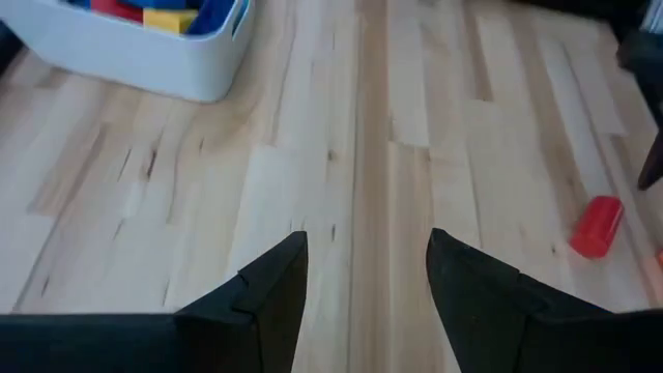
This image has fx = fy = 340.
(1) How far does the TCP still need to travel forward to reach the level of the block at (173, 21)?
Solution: ~201 millimeters
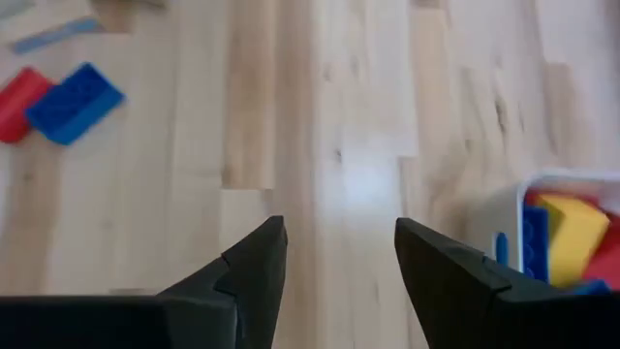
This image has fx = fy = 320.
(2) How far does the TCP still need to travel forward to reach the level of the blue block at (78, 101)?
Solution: ~163 millimeters
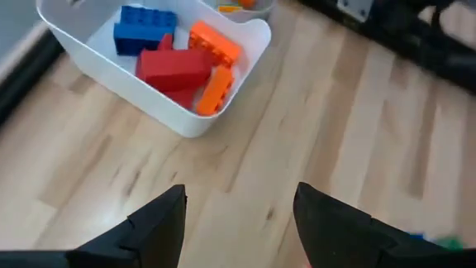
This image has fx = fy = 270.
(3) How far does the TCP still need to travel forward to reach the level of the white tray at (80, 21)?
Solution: ~223 millimeters
